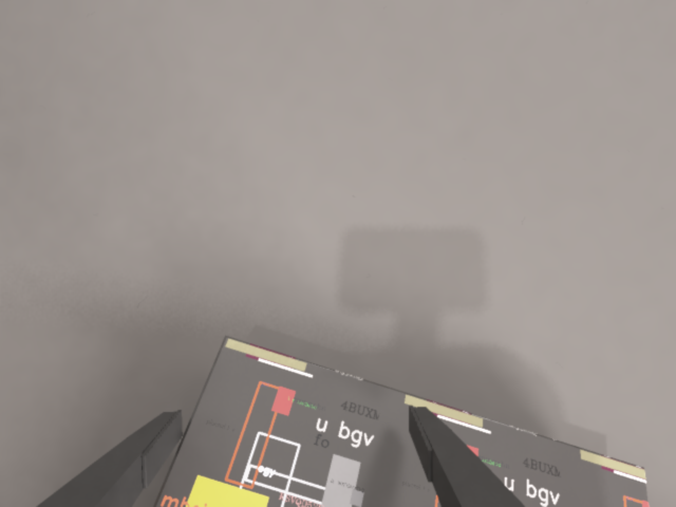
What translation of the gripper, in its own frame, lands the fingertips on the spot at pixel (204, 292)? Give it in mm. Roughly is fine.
left by 40 millimeters; up by 27 millimeters; forward by 59 millimeters
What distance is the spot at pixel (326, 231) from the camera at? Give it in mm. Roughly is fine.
219 millimeters
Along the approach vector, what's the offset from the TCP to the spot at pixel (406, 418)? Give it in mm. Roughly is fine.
10 millimeters
